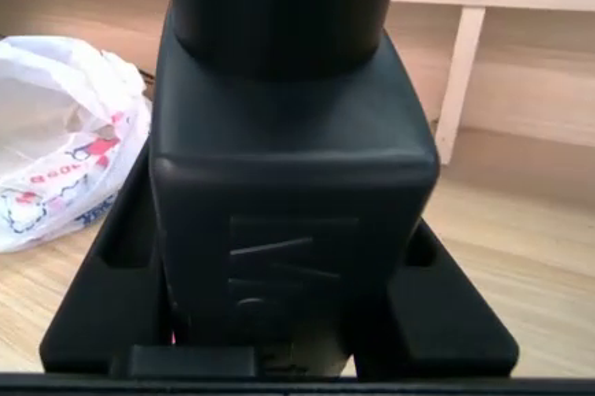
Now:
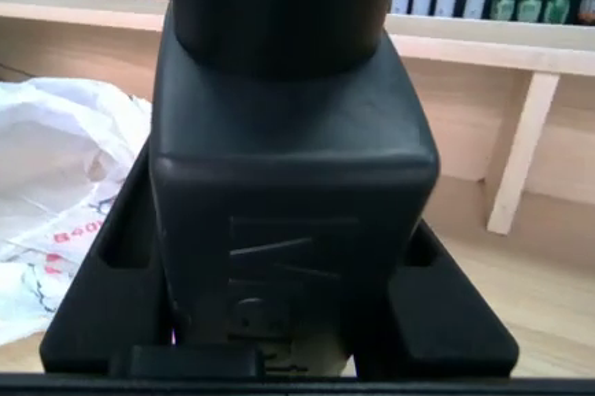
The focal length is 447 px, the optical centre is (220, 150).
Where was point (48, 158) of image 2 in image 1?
[29, 112]
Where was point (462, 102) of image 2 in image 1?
[414, 44]
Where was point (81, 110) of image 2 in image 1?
[55, 65]
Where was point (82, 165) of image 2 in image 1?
[62, 118]
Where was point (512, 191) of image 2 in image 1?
[449, 124]
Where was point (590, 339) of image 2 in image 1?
[501, 246]
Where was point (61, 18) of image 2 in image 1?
out of view
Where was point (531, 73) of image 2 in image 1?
[462, 8]
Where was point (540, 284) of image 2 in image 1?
[469, 205]
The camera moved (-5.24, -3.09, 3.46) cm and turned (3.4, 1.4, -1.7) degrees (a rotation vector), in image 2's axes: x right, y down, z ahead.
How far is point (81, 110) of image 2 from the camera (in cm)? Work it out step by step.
Match in image 1: (55, 65)
Lens distortion: small
With the camera's turn undone = (55, 65) rotated by (-3.4, -1.4, 1.7) degrees = (46, 87)
Disparity in x = 46 − 81 = -35 px
Pixels from centre = 46 − 220 = -174 px
Depth = (focal length × move right − pixels from centre × move ahead) ÷ disparity = (447 × (-5.24) − (-174) × 3.46) ÷ (-35) = (-2342.28 − (-602.04)) ÷ (-35) = -1740.24 ÷ (-35) = 49.7 cm
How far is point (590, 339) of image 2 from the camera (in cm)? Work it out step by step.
Match in image 1: (501, 246)
Lens distortion: small
With the camera's turn undone = (501, 246) rotated by (-3.4, -1.4, 1.7) degrees = (487, 281)
Disparity in x = 487 − 590 = -103 px
Pixels from centre = 487 − 220 = 267 px
Depth = (focal length × move right − pixels from centre × move ahead) ÷ disparity = (447 × (-5.24) − 267 × 3.46) ÷ (-103) = (-2342.28 − 923.82) ÷ (-103) = -3266.1 ÷ (-103) = 31.7 cm
